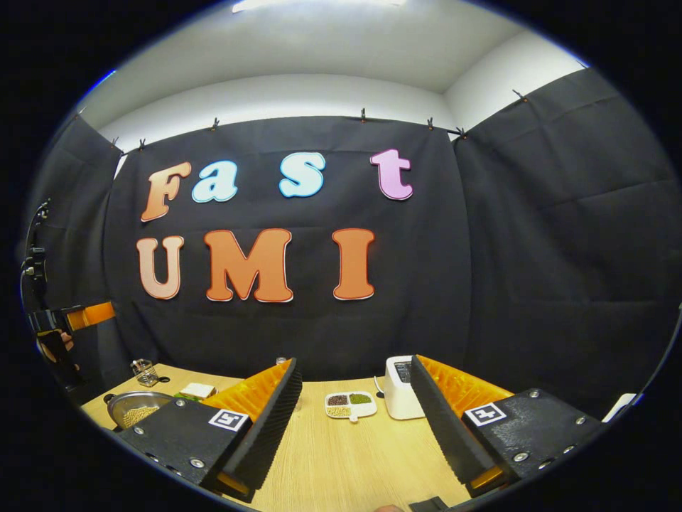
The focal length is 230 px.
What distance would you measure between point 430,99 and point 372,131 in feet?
2.352

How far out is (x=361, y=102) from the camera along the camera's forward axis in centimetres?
103.0

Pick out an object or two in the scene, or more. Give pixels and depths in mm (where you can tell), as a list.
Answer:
- divided dish (349, 404): 540 mm
- pot (132, 402)
- white toaster (401, 387): 447 mm
- wooden table (349, 462)

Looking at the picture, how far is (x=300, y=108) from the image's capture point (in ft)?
3.189

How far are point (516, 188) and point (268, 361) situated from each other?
1.316 m

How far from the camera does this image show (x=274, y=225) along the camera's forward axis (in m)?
0.853

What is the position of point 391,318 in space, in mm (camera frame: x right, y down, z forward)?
(210, 296, 893)

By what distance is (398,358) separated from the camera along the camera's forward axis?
603 millimetres

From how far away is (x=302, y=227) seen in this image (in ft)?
2.836

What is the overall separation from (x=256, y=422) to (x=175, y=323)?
990 mm

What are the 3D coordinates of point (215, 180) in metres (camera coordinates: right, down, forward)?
(-0.556, -0.376, 0.841)

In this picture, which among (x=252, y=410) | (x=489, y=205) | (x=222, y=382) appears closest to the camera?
(x=252, y=410)

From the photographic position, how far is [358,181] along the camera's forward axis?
36.18 inches

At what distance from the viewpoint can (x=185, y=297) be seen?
2.502 feet

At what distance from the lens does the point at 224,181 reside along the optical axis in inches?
33.36

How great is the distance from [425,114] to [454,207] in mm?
757

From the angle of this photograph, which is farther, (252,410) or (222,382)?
(222,382)

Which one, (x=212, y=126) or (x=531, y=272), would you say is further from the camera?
(x=212, y=126)
